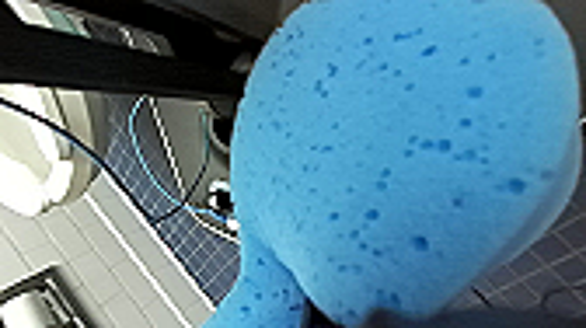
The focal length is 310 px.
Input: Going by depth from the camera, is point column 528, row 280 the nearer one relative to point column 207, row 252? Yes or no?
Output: Yes
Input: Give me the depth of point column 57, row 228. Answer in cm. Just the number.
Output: 89.7
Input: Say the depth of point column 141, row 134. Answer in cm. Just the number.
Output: 89.4
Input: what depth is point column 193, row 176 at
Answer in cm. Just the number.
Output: 47.5
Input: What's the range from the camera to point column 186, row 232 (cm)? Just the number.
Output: 96.2
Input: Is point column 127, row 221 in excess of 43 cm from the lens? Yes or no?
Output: Yes
